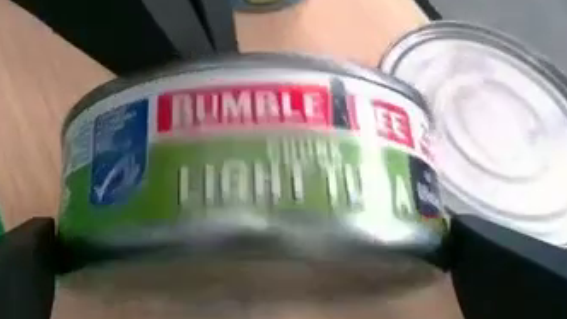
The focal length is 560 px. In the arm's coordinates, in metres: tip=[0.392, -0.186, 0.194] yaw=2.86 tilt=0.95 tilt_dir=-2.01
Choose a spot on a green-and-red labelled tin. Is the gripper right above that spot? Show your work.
Green-and-red labelled tin: pixel (246, 185)
Going straight down, the gripper lands at: (257, 238)
Offset right in the image ≈ -0.010 m
Offset up in the image ≈ -0.003 m
Image right, in the arm's axes = (cos(yaw), sin(yaw)) = (cos(2.86), sin(2.86)) = (-0.961, 0.278)
Image up, in the arm's axes = (-sin(yaw), cos(yaw)) = (-0.278, -0.961)
Move = offset right × image right + offset up × image up = -0.010 × (-0.961, 0.278) + (-0.003) × (-0.278, -0.961) = (0.010, 0.000) m
Goal = tip + move = (0.392, -0.186) + (0.010, 0.000) = (0.402, -0.186) m
Distance to move = √(0.010² + 0.000²) = 0.010 m
Lined up (within 0.02 m)? 0.010 < 0.02, so yes
